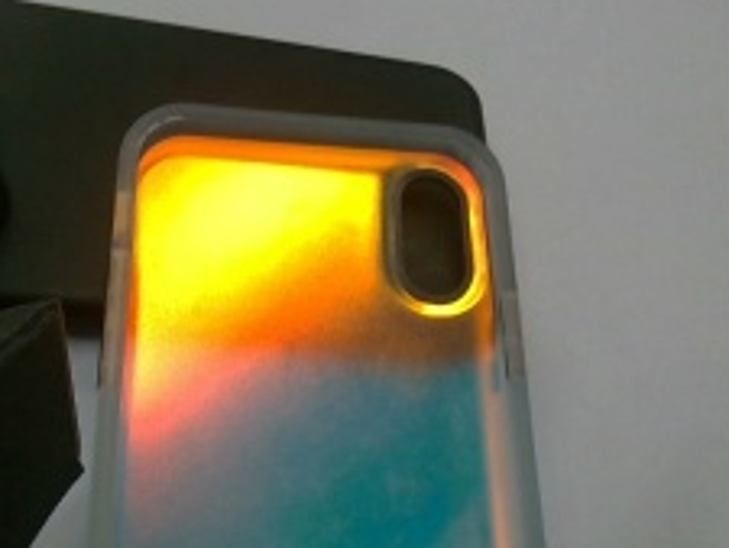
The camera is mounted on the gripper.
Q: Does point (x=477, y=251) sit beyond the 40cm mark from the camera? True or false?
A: false
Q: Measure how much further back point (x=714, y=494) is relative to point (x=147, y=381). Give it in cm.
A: ~2.5cm
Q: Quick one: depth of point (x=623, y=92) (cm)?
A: ~20.6cm
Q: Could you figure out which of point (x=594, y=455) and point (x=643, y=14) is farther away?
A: point (x=643, y=14)
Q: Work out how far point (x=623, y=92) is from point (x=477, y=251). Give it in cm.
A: ~9.0cm
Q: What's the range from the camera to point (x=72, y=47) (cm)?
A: ~15.4cm
